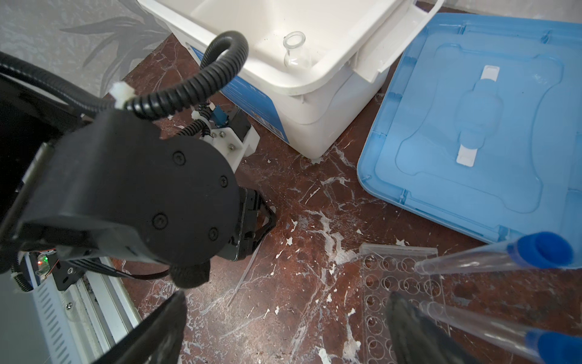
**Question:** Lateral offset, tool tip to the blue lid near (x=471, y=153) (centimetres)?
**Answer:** 25.3 centimetres to the right

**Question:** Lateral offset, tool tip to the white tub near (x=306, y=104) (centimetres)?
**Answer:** 2.4 centimetres to the right

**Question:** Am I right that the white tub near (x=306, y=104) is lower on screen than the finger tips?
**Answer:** no

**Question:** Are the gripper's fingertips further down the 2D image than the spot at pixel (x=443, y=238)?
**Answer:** yes

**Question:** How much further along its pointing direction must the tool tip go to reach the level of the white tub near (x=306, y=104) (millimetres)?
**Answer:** 145 millimetres

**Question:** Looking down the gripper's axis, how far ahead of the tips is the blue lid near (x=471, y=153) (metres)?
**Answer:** 0.194 metres

